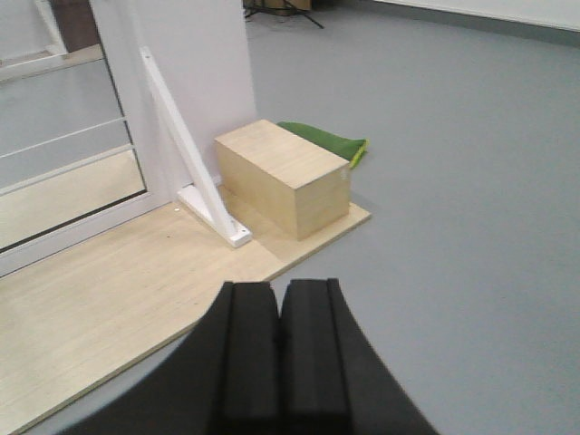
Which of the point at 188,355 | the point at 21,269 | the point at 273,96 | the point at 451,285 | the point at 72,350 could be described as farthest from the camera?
the point at 273,96

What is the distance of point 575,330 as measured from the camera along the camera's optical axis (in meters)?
1.091

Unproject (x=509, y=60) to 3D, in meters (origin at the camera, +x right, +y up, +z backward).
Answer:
(1.321, 0.789, -2.589)

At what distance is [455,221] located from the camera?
145.8 centimetres

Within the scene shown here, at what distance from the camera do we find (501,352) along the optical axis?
1058 millimetres

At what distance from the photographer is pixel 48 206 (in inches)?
62.07

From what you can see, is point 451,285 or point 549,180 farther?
point 549,180

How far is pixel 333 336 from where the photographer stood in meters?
0.105

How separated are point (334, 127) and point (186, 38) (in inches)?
34.51

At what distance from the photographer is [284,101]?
234.8 centimetres

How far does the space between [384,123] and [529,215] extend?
2.589 ft

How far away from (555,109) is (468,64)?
2.156 ft

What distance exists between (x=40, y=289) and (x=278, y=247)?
0.697 meters

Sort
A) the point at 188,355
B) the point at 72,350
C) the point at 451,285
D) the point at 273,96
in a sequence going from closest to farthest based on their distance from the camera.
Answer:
the point at 188,355 < the point at 72,350 < the point at 451,285 < the point at 273,96

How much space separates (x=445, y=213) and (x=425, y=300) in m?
0.405

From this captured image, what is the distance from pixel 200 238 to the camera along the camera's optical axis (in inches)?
56.17

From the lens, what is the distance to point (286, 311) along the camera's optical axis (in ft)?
0.375

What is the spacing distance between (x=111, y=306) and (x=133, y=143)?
0.513 meters

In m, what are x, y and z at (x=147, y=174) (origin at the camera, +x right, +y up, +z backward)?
(-0.441, 0.077, -1.496)

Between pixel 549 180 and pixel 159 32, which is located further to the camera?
pixel 549 180

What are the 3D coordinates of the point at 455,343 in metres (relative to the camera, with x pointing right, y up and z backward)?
(0.424, -0.353, -1.087)

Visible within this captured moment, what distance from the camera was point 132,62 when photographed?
1.330 m

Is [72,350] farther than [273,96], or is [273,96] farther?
[273,96]
